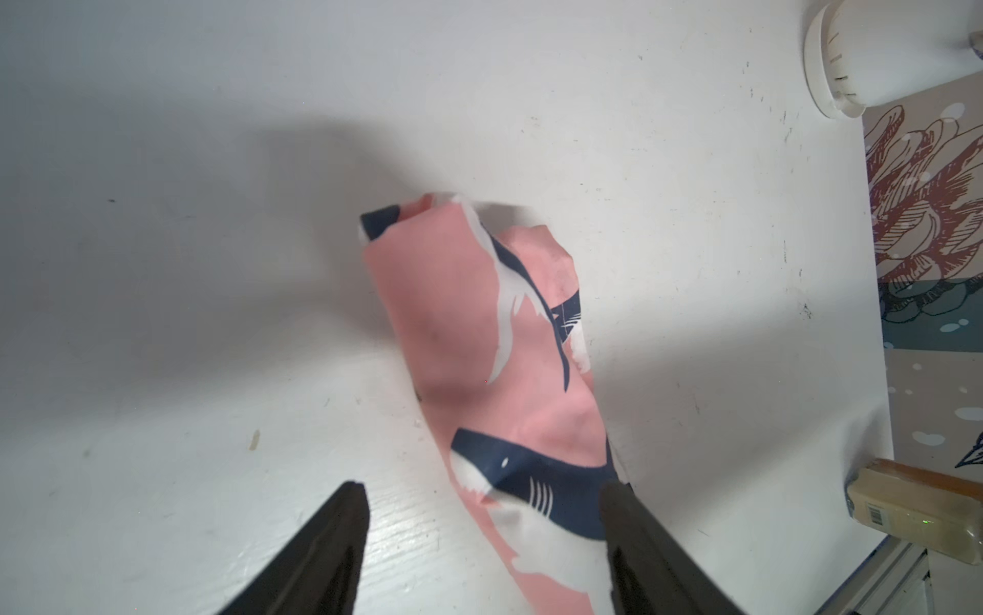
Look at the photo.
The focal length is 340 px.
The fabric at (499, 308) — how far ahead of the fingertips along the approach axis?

2 in

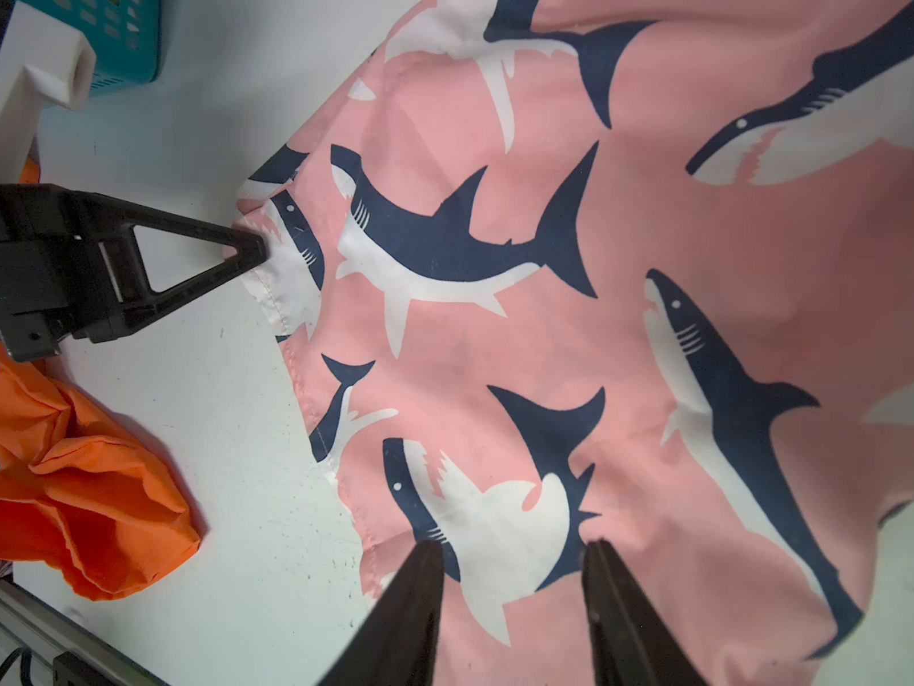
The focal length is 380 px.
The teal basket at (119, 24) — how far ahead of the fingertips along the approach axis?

11 in

